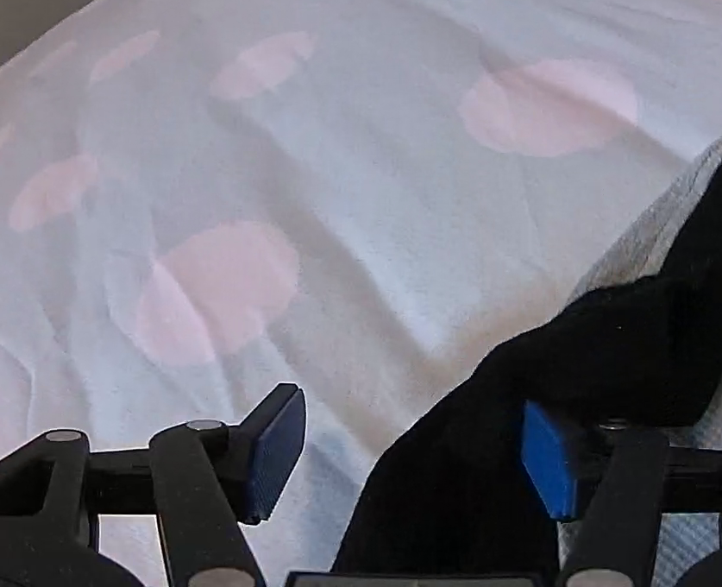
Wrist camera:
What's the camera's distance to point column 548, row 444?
10.7 centimetres
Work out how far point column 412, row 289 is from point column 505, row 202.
4.3 centimetres
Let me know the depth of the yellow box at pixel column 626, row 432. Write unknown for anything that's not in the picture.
unknown
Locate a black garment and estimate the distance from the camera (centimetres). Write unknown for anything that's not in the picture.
column 694, row 290, 13.4 centimetres
